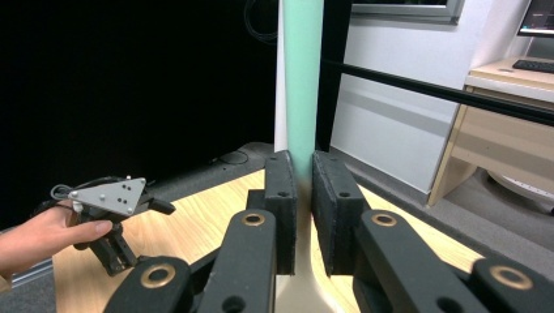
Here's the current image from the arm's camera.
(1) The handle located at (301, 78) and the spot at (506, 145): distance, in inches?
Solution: 59.4 in or so.
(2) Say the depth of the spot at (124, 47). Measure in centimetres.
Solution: The camera is 120.8 cm from the spot at (124, 47).
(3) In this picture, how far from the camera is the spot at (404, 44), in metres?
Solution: It's about 1.403 m away.
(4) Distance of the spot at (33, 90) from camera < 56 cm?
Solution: No
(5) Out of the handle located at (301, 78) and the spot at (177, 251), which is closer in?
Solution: The handle located at (301, 78) is closer to the camera.
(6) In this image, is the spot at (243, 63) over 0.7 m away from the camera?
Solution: Yes
